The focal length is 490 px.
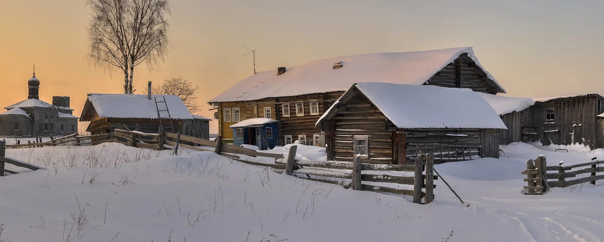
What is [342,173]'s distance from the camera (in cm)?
1373

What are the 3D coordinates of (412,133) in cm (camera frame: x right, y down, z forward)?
(486, 56, 2257)

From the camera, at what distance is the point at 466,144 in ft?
81.0

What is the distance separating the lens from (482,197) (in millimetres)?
15195

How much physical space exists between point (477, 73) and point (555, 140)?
677 centimetres

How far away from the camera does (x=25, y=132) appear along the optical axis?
2171 inches

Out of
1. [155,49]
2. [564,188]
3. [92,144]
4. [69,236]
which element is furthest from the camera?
[155,49]

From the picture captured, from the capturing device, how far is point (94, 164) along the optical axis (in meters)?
11.9

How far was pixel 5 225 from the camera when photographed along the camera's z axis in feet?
19.6

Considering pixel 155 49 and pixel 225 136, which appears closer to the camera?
pixel 155 49

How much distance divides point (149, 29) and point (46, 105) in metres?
33.5

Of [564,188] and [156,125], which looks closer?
[564,188]

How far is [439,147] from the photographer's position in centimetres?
2364

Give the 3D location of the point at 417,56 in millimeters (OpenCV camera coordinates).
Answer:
(8360, -4756, 37060)

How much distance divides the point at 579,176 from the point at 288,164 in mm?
14024

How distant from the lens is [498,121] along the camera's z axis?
1035 inches

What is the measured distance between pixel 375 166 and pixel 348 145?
38.3 ft

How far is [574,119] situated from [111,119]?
96.8ft

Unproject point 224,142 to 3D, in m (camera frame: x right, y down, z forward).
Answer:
(-6.93, 1.90, 43.21)

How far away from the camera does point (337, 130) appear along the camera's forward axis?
2463cm

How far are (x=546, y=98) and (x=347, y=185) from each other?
25186 mm

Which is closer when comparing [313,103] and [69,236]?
[69,236]

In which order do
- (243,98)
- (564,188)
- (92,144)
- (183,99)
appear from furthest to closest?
1. (183,99)
2. (243,98)
3. (92,144)
4. (564,188)
